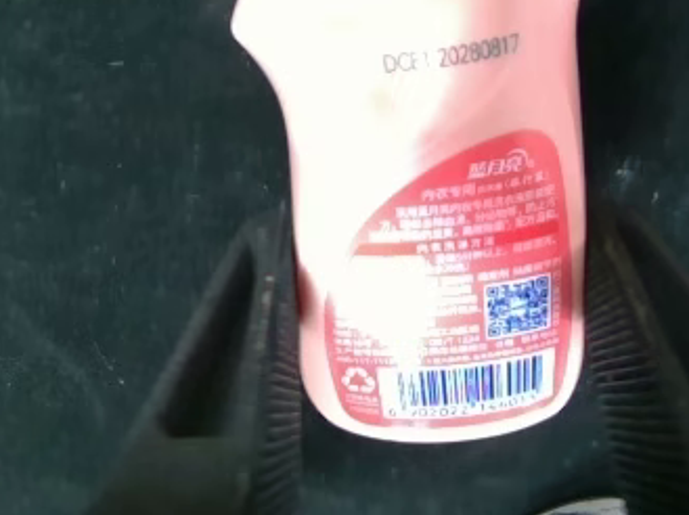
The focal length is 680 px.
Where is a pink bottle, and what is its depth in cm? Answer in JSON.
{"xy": [407, 13], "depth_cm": 8.5}
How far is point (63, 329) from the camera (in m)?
0.14
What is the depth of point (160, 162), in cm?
12.1
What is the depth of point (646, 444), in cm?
8.3
